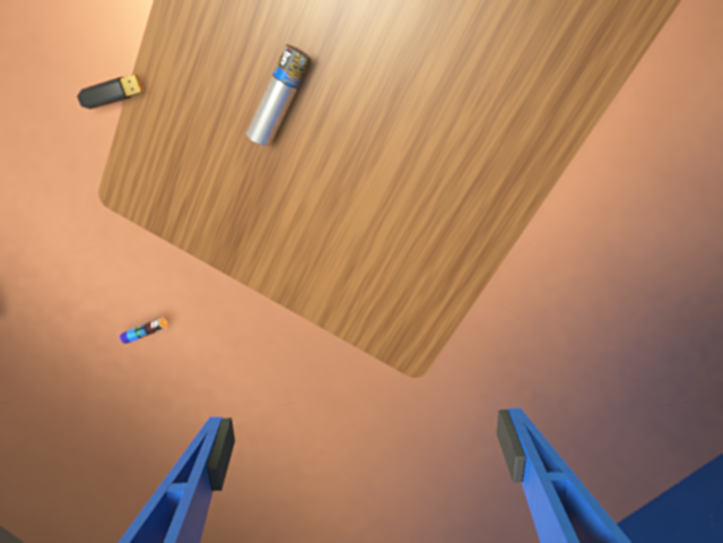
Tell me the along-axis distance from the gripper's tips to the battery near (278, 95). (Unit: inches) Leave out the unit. 11.1
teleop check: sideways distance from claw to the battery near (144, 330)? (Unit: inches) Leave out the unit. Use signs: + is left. 7.0
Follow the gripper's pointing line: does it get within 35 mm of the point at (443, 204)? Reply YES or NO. NO
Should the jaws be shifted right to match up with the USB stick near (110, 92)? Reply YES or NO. NO
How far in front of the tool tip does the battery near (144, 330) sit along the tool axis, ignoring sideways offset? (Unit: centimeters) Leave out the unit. 31.0
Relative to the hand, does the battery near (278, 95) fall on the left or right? left
